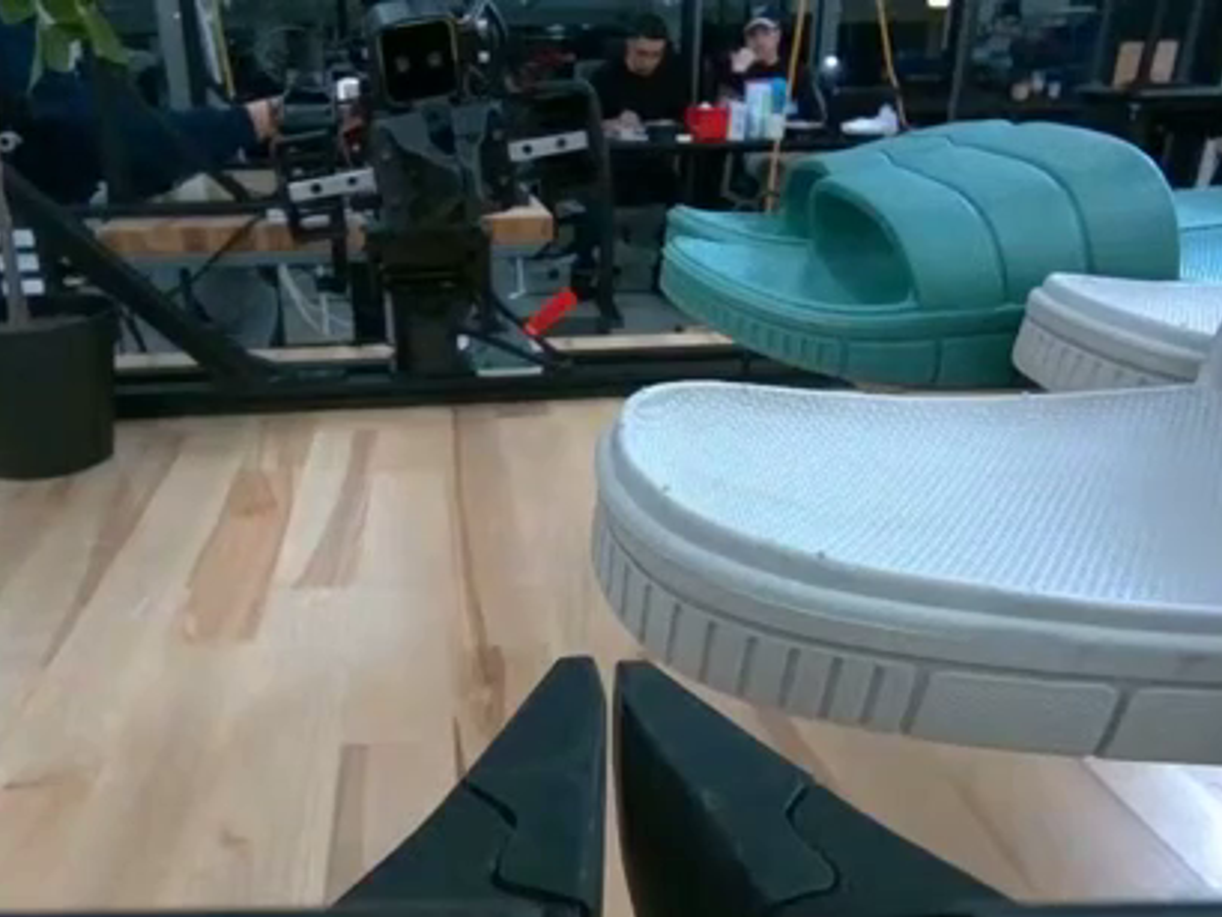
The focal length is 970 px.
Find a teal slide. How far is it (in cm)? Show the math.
Pixel: (948, 213)
Endpoints: (667, 253), (1184, 253)
Size in the image = 1184 - 667 = 517 px
True size ≈ 15.5 cm
Depth = focal length * true size / size in the image = 970 * 15.5 / 517 = 29.1 cm
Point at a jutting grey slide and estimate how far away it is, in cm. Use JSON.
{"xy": [1160, 572], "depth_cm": 13.1}
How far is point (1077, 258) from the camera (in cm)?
27.9
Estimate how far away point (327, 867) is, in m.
0.31
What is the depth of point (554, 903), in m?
0.06
